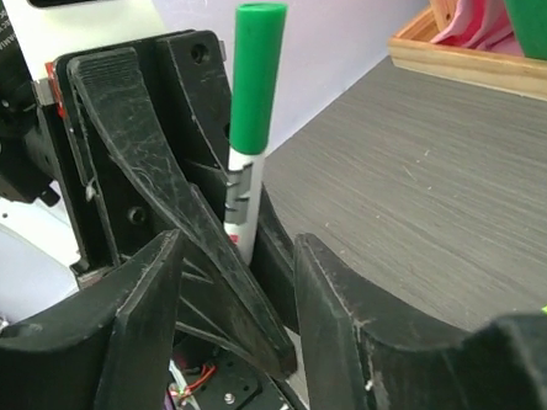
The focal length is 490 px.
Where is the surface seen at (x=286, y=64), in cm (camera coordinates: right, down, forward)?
(2.2, -24.6, 84.1)

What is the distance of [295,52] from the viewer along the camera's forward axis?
838 millimetres

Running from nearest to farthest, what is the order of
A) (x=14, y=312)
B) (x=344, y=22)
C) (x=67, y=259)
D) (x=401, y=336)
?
(x=401, y=336) < (x=67, y=259) < (x=14, y=312) < (x=344, y=22)

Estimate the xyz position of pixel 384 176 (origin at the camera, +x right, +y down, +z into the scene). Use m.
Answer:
(0.151, -0.039, 0.670)

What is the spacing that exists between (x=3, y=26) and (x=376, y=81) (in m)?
0.71

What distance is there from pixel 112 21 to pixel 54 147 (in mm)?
54

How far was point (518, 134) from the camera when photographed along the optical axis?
612mm

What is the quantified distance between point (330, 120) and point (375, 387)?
2.554ft

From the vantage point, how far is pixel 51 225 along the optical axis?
1.570 ft

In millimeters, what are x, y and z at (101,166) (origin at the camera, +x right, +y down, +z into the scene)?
(-62, -14, 170)

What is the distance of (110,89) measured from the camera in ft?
0.52

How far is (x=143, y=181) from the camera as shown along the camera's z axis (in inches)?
6.15

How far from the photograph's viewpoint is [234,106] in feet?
0.42

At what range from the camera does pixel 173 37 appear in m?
0.17

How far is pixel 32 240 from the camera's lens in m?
0.47

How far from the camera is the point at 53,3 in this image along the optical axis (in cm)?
16.7

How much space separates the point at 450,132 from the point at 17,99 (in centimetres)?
57.5

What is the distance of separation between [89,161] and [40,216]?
35.2cm

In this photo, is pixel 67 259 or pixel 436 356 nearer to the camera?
pixel 436 356

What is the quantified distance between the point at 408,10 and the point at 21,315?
0.88m

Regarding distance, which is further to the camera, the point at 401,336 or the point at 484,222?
the point at 484,222

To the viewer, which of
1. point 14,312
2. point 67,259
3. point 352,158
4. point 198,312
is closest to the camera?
point 198,312

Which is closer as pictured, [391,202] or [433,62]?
[391,202]
